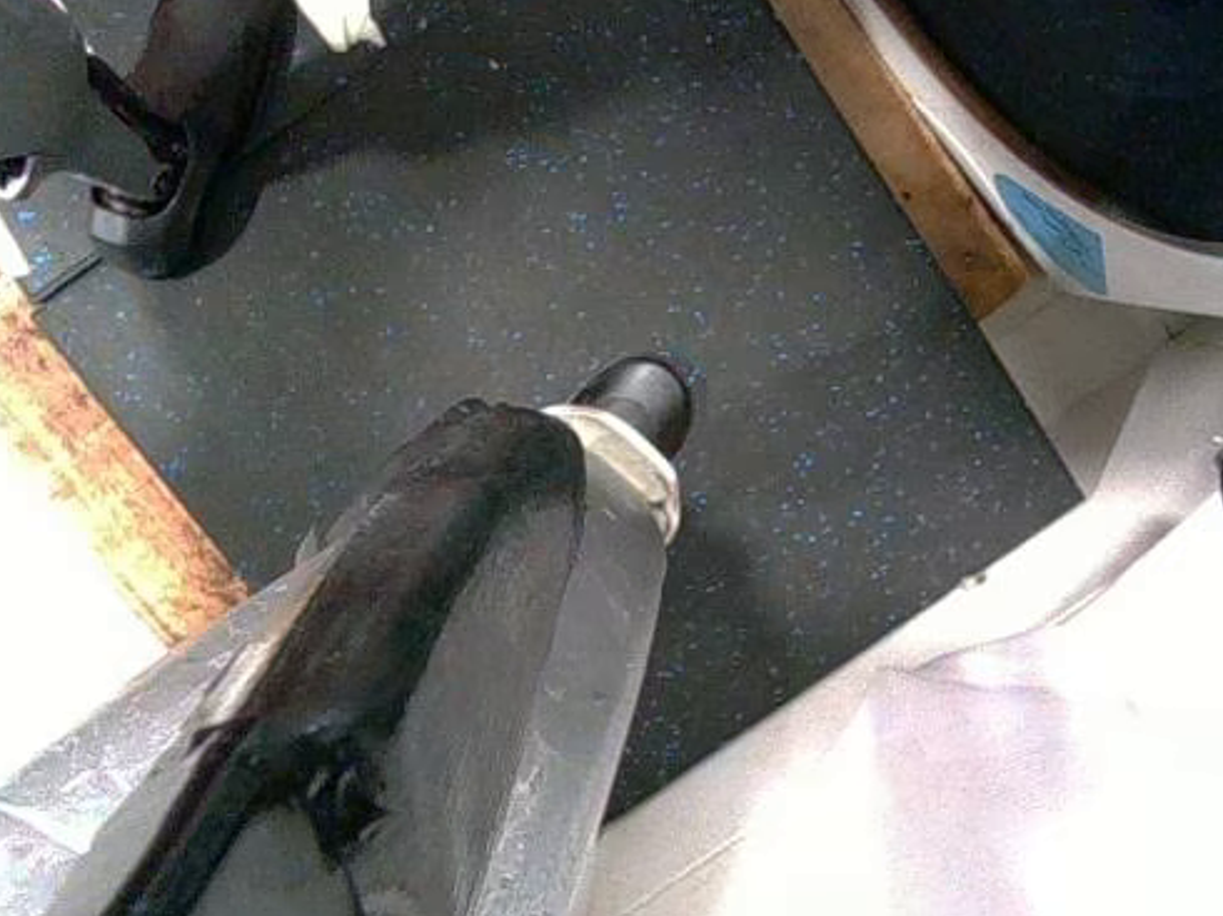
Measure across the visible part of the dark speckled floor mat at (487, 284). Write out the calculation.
Real size ≈ 47.7 cm
Endpoints: (178, 493), (807, 69)
Apparent size = sqrt((807 - 178)^2 + (493 - 69)^2) = 759 px
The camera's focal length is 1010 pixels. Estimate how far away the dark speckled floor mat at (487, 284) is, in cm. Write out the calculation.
Depth = focal length * real size / apparent size = 1010 * 47.7 / 759 = 63.5 cm
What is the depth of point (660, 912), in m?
0.591
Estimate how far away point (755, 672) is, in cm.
67.7
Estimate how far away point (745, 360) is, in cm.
64.1
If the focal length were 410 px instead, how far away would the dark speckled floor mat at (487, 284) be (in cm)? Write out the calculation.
Depth = focal length * real size / apparent size = 410 * 47.7 / 759 = 25.8 cm
